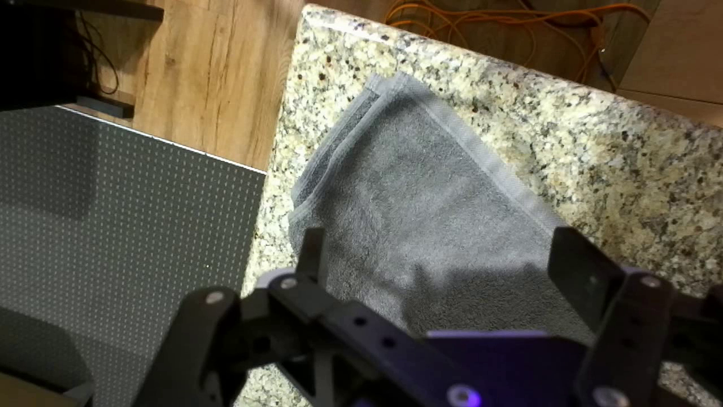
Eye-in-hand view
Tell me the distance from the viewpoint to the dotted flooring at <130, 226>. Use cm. 152.1 cm
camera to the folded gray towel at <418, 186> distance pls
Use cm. 40.9 cm
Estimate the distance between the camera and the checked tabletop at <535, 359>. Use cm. I can't find the checked tabletop in this picture.
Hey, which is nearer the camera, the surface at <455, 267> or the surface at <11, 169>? The surface at <455, 267>
